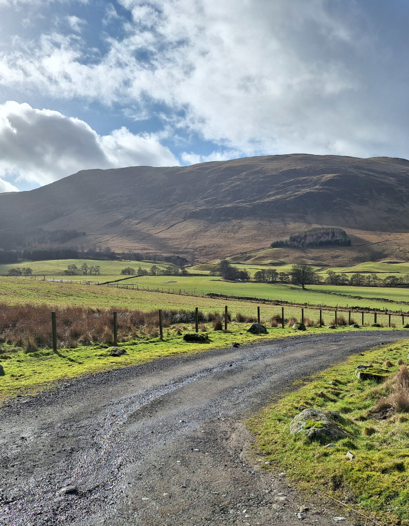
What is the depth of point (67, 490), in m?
5.648
